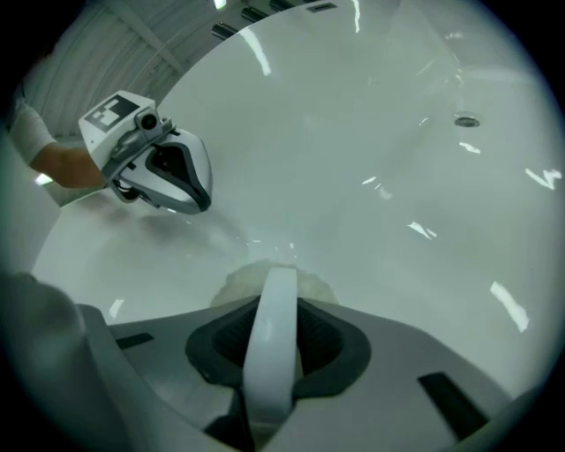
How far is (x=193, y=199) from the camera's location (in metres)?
0.108

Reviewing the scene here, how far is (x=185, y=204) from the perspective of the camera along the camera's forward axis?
0.345ft

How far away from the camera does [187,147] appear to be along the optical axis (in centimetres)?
11.2

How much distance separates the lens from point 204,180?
0.381 feet
